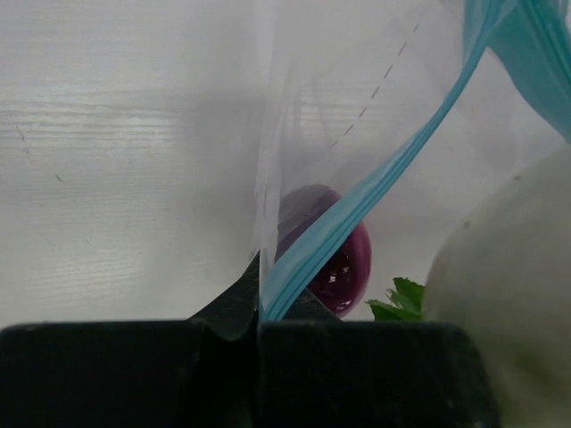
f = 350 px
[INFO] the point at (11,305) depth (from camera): 22.7 centimeters.
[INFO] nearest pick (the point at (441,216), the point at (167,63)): The point at (167,63).
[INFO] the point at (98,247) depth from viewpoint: 23.0 centimeters.
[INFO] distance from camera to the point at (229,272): 25.6 centimeters.
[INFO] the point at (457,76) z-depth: 26.0 centimeters.
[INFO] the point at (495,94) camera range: 27.2 centimeters.
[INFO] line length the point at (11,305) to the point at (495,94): 38.1 centimeters.
